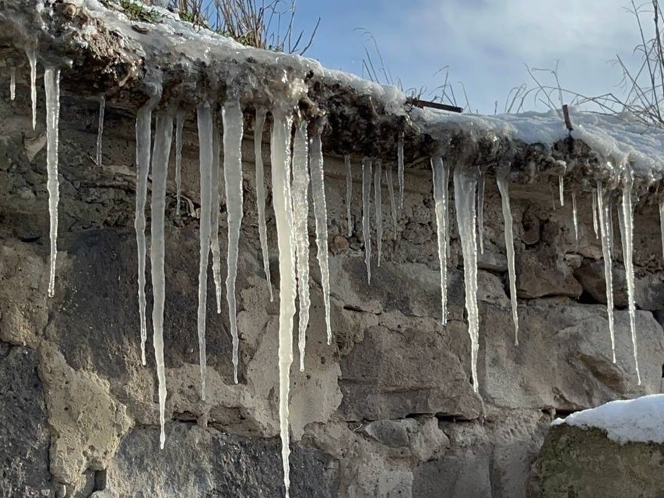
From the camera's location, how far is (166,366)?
227cm

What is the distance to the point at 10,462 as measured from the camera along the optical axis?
201 cm

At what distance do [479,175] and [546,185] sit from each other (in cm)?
27

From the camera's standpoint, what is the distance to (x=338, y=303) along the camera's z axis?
2.56 m

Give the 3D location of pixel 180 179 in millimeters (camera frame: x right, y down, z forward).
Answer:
(-357, -165, 2357)

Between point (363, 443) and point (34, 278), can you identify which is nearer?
point (34, 278)

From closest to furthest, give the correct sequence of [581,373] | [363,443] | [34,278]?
[34,278] → [363,443] → [581,373]

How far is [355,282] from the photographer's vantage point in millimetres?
2615

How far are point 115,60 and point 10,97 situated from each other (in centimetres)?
31

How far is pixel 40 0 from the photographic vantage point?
1.81 meters

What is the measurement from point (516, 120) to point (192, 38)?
3.33ft

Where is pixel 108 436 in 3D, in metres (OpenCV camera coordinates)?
(-0.48, 0.40, 2.14)

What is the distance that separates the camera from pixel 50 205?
1963 millimetres

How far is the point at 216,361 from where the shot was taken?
235 cm

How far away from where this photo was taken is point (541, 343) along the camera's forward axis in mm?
2901

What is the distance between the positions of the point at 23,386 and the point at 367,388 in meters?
0.89

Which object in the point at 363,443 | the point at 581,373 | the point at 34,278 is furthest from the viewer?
the point at 581,373

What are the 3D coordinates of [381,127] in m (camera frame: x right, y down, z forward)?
(0.12, -0.29, 2.37)

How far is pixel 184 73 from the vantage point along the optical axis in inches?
80.6

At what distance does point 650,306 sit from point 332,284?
1.18 m

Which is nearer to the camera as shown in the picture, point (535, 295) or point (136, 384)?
point (136, 384)

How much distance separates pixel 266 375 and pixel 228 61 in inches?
30.3

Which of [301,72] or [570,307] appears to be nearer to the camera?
[301,72]
